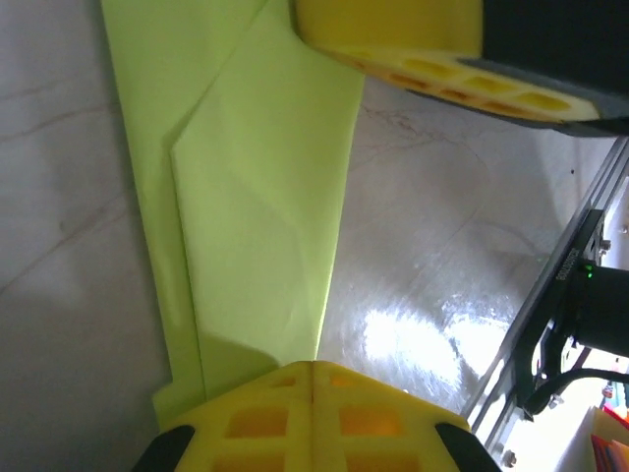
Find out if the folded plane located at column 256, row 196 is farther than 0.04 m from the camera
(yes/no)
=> yes
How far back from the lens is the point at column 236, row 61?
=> About 0.07 m from the camera.
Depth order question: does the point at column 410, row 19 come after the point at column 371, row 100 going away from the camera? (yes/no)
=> no
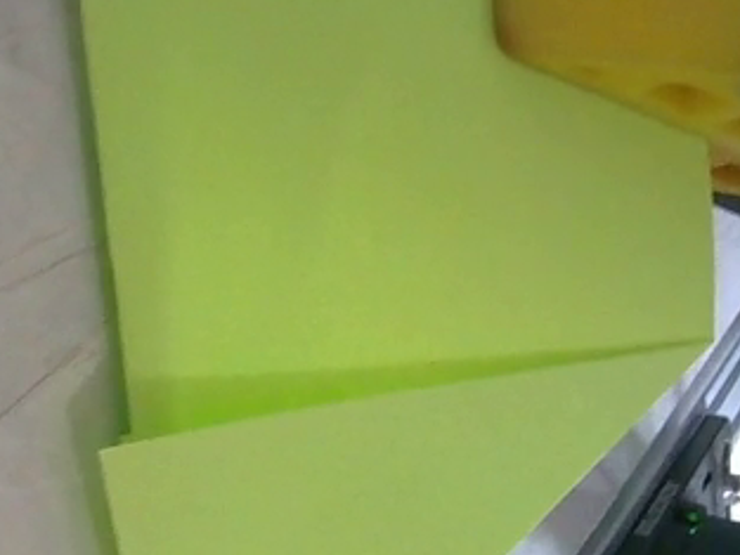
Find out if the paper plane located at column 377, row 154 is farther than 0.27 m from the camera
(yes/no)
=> no
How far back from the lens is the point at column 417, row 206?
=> About 0.14 m from the camera.
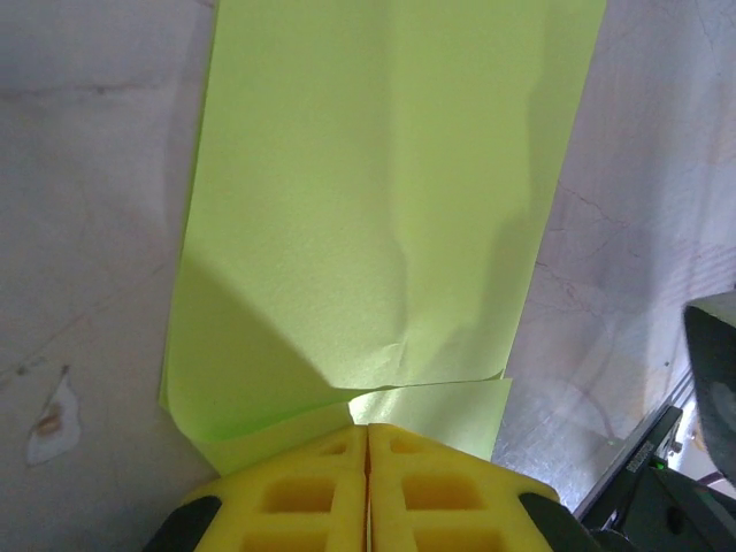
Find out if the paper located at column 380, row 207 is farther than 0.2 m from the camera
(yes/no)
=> no
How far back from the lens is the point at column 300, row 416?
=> About 0.08 m from the camera.
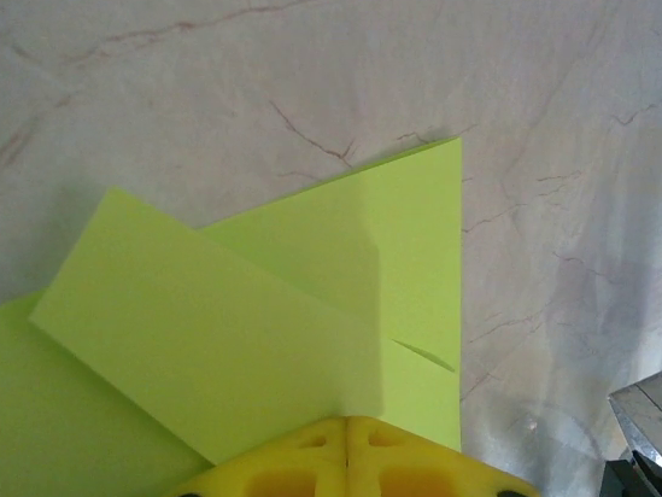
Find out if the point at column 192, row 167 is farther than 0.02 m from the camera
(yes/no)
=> yes
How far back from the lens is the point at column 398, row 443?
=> About 0.08 m from the camera.
